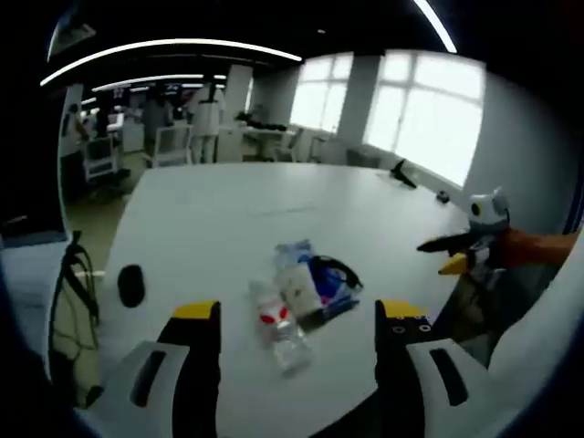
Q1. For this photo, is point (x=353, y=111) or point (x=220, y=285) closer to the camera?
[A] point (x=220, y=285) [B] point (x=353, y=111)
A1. [A]

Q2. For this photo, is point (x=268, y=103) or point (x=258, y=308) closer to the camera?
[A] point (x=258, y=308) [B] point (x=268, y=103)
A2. [A]

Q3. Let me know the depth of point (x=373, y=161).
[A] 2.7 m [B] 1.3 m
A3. [A]

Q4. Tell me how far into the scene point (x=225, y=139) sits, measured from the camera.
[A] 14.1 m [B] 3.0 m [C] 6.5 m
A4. [B]

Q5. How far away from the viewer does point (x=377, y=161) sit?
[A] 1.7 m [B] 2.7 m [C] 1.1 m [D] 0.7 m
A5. [B]

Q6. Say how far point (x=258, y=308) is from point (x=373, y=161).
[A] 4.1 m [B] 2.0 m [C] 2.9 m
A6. [C]

